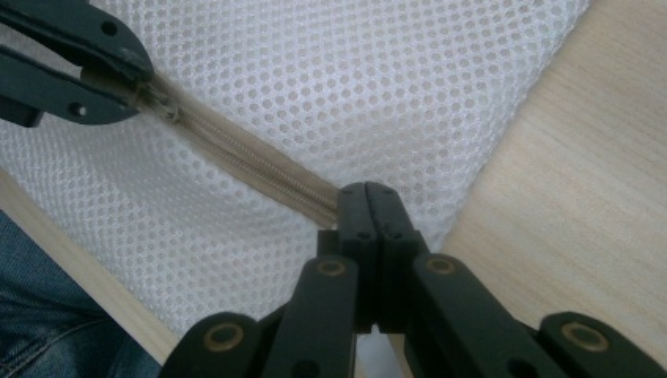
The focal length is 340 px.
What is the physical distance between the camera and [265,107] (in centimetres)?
11.5

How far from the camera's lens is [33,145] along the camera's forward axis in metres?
0.131

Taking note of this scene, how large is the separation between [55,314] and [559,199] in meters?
0.280

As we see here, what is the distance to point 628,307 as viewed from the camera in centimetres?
9.8

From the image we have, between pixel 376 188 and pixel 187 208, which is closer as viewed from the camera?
pixel 376 188

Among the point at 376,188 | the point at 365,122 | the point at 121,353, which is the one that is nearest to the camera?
the point at 376,188

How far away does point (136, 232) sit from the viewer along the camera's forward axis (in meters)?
0.123

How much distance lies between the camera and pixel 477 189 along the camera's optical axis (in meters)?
0.108

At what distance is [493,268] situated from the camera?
106 mm

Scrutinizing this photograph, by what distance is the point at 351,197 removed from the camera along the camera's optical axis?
0.085 m

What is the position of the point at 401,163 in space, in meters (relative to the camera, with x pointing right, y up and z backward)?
(0.022, 0.008, -0.107)

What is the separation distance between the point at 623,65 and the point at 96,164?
178mm

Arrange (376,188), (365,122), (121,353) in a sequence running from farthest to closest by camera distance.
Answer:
(121,353) → (365,122) → (376,188)

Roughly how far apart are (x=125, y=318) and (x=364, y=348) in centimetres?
9.5

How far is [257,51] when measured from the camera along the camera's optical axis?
120 millimetres

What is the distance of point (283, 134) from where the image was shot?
114 millimetres

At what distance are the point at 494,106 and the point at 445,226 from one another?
0.039 metres

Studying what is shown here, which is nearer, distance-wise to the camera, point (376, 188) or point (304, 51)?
point (376, 188)

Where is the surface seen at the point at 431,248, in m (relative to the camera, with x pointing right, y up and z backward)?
(0.030, -0.018, -0.103)

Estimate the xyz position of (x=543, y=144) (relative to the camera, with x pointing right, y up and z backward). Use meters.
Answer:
(0.065, 0.014, -0.104)

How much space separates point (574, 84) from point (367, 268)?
0.293 feet

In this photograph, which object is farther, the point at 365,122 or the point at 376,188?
the point at 365,122

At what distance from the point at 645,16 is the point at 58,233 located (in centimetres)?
21.7
